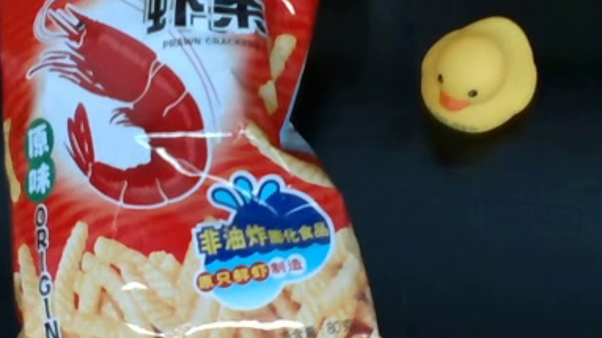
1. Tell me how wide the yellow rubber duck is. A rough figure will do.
5 cm
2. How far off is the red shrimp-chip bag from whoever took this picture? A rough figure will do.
35 cm
